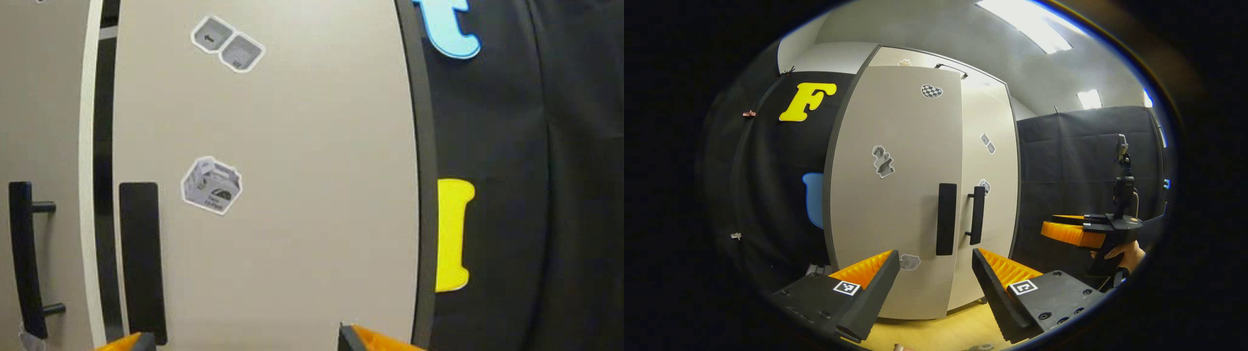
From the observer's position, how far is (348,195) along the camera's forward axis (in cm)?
31.6

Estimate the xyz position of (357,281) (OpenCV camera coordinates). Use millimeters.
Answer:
(41, 99, 315)

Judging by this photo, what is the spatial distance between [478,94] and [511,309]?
687 mm

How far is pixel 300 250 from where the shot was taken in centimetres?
31.0

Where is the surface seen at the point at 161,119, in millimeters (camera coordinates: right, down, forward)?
(-126, -53, 307)

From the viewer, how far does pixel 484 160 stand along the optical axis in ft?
3.223

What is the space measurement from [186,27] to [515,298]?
3.649 feet

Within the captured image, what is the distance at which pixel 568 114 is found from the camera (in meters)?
0.906

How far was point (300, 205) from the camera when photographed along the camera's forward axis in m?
0.311

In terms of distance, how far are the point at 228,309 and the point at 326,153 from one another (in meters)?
0.168

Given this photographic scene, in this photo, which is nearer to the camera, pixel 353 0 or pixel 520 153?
pixel 353 0

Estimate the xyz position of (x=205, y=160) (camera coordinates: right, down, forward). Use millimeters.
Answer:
(-86, -14, 307)

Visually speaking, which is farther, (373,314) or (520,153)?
(520,153)

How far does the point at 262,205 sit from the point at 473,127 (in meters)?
0.846

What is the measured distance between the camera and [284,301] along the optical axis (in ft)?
1.012

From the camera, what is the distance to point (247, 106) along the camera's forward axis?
0.311m

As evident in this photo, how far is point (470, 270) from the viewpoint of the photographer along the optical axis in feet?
3.193

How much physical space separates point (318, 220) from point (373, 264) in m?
0.064

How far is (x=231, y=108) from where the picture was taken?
1.018ft

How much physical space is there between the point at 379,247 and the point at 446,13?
95.4 cm
